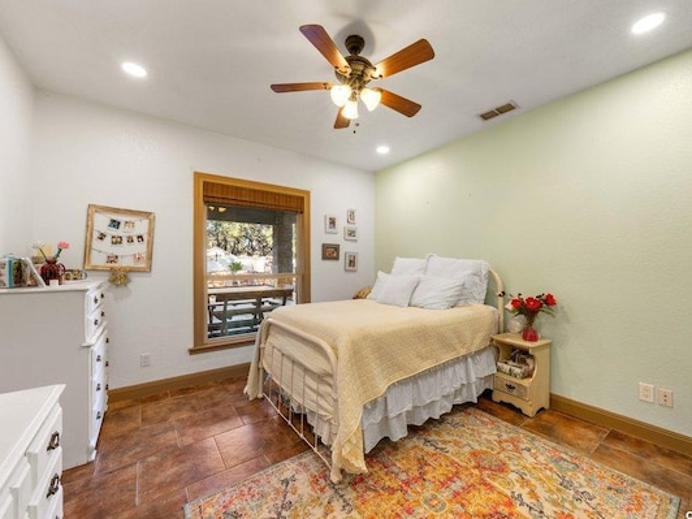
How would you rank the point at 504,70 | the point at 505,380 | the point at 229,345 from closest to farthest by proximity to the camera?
the point at 504,70, the point at 505,380, the point at 229,345

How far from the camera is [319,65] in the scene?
2151 millimetres

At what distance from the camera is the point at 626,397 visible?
218 cm

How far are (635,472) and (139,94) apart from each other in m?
4.36

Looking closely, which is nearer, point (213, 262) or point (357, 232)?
point (213, 262)

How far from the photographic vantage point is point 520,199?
111 inches

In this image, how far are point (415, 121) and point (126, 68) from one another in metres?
2.36

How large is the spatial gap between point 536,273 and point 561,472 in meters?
1.53

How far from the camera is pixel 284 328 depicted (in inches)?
91.3

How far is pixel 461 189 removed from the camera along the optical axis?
337 centimetres

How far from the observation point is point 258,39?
1.93m

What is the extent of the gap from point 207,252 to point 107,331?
3.60ft

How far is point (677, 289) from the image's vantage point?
1965 mm

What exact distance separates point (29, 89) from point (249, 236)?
202 cm

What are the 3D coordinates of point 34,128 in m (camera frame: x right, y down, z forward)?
(-2.44, -1.03, 2.51)

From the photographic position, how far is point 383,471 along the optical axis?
5.99ft

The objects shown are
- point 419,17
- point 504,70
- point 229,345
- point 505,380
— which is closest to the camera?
point 419,17

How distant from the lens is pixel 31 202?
250 cm

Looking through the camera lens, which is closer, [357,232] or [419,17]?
[419,17]

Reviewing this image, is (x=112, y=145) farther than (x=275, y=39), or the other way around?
(x=112, y=145)

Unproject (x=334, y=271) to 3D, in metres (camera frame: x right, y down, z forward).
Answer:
(-0.14, 0.15, 4.17)

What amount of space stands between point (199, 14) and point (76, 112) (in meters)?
1.69

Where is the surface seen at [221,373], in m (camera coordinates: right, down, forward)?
(-1.30, 1.20, 3.30)
